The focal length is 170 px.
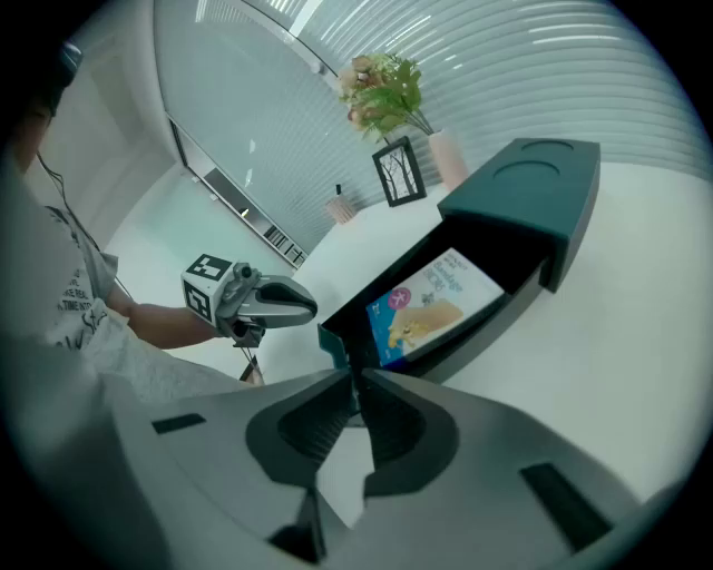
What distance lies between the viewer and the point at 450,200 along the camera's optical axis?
6.93 inches

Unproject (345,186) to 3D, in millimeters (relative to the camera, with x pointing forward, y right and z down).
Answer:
(586, -50, -385)

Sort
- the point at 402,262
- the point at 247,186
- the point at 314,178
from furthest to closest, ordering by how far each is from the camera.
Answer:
the point at 247,186 → the point at 314,178 → the point at 402,262

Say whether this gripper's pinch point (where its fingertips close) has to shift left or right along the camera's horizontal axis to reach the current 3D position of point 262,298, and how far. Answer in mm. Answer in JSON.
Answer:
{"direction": "left", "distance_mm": 130}

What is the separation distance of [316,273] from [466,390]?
44.1cm

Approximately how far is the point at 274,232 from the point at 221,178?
111.8cm

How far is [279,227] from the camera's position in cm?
121.9

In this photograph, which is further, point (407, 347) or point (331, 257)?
point (331, 257)

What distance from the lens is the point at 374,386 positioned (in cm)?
8.9

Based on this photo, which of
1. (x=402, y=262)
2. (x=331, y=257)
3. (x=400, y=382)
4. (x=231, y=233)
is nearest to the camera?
(x=400, y=382)

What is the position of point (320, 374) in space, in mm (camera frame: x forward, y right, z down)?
(97, -24, 55)

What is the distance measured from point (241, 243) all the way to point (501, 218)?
7.523 feet

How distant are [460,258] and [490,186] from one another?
3.76 inches

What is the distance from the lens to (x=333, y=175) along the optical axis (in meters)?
0.56

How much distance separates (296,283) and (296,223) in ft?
3.05

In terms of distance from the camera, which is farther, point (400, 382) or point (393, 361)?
point (393, 361)

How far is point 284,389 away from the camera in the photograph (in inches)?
2.72

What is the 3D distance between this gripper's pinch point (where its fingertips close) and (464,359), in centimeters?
9.4

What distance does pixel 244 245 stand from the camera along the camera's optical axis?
1775 millimetres

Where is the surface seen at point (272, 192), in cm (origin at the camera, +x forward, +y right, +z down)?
(85.1, -51.3, -56.1)

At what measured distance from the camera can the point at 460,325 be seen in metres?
0.13

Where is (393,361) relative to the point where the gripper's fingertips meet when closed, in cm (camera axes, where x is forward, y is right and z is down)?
(4.3, 4.0, 1.8)

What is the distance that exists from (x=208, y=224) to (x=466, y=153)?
2.35m

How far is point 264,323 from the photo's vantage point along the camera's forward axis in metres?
0.21

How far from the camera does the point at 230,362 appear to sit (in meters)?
1.76

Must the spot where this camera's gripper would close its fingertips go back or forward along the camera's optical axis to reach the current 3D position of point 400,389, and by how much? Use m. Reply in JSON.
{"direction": "back", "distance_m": 0.032}

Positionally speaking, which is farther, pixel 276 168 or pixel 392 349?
pixel 276 168
